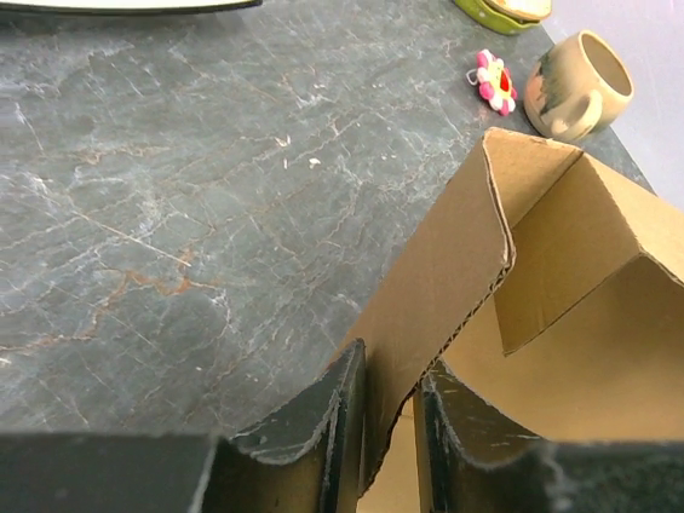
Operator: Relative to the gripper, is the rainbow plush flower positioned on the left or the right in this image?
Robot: right
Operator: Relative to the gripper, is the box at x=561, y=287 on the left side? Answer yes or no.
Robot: no
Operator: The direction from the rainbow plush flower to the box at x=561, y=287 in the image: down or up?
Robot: down
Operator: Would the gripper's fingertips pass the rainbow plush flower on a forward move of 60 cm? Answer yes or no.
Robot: yes
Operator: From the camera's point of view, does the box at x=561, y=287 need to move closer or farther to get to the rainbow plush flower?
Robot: farther
